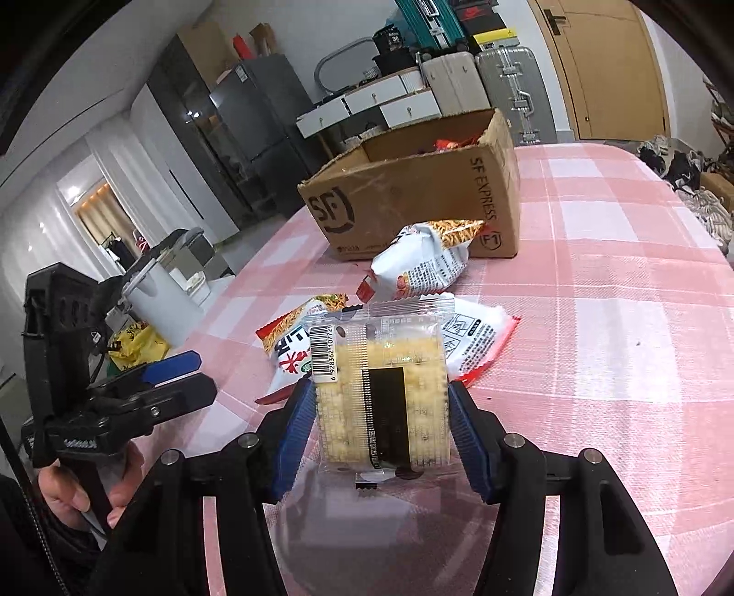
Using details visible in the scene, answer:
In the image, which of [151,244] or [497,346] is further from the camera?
[151,244]

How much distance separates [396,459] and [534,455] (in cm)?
5.7

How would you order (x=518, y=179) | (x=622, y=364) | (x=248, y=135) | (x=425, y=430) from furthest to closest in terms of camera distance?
(x=248, y=135)
(x=518, y=179)
(x=622, y=364)
(x=425, y=430)

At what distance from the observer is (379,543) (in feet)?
0.393

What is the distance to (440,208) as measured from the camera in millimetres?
234

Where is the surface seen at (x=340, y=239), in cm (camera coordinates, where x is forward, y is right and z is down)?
(33.1, -5.0, -9.5)

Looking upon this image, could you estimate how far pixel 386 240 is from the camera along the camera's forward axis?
0.297 metres

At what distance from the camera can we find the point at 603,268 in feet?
0.598

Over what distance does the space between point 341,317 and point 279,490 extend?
0.071 meters

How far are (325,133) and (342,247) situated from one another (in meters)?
2.491

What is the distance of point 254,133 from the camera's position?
2.178 metres

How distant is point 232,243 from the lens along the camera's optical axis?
349.1 cm

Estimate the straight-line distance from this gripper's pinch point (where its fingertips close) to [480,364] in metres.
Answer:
0.069

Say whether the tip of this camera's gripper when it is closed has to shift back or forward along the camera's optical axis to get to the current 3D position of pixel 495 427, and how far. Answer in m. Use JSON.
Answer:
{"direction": "back", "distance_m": 0.049}

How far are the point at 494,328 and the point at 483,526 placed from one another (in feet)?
0.384

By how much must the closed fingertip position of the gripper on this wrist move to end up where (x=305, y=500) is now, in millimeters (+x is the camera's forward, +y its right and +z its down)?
(24, -51, 84)

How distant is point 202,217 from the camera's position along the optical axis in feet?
10.740

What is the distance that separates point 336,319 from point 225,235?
13.946ft

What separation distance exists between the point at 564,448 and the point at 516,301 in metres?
0.118

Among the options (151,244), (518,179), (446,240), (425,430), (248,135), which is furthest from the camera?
(151,244)

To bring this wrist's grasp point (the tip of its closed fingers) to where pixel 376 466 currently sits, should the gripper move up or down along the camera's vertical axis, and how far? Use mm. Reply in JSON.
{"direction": "down", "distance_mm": 25}

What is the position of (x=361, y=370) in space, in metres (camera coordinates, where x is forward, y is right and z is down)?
(0.109, -0.008, 0.021)

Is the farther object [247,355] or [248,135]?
[248,135]

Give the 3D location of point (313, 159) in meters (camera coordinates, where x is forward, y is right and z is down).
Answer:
(2.408, -0.664, -1.561)

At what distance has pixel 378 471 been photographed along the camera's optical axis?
10.8 centimetres

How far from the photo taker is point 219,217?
130.23 inches

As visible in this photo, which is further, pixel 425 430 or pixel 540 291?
pixel 540 291
